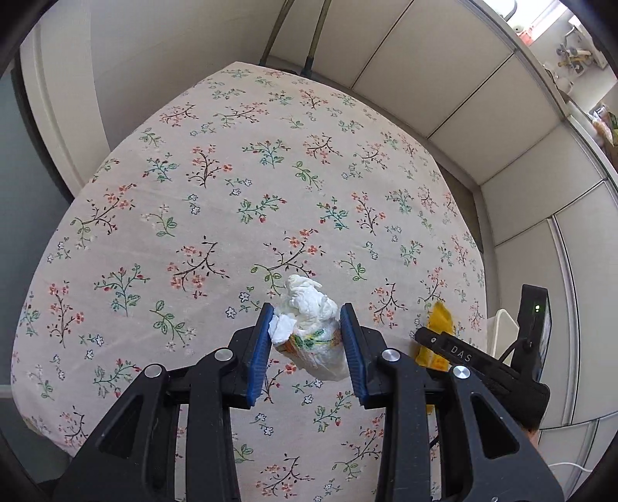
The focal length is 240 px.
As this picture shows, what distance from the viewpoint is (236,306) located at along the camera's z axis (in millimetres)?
196

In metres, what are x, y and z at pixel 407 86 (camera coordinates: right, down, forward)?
(0.389, -0.654, 0.711)

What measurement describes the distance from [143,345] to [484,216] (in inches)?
50.88

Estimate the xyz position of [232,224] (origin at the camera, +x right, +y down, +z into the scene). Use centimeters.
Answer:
(-7.3, -2.7, 22.1)

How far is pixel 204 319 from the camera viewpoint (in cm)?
18.1

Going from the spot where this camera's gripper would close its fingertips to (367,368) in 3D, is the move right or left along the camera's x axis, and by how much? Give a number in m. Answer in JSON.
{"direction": "right", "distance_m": 0.020}

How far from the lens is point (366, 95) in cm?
81.3

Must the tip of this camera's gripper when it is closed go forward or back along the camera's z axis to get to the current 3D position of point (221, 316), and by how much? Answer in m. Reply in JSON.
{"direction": "forward", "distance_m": 0.057}

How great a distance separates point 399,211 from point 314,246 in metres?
0.155

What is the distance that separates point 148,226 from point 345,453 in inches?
11.43

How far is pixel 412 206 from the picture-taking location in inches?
13.31

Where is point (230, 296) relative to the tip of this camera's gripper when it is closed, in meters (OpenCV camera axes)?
(-0.068, 0.004, 0.066)

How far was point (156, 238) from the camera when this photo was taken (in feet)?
0.610

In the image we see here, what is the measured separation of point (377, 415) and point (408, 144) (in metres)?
0.448

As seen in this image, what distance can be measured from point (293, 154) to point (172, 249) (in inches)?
7.21

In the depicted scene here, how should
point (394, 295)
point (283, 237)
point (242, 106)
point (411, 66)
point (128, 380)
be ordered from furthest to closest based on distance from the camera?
point (411, 66) > point (242, 106) > point (394, 295) > point (283, 237) > point (128, 380)

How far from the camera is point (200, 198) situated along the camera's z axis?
0.218 meters

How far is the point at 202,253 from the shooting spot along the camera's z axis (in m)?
0.200

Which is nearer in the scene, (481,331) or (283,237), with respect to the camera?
(283,237)

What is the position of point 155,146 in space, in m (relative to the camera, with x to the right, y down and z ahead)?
(-0.177, -0.122, 0.213)

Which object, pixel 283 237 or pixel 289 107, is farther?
pixel 289 107

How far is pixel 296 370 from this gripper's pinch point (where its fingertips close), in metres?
0.094

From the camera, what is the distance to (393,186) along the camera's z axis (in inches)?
13.00

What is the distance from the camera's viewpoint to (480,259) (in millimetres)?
389

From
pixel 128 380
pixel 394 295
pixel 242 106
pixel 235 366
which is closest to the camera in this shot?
pixel 235 366

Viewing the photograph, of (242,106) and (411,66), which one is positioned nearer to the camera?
(242,106)

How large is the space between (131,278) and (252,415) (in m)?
0.157
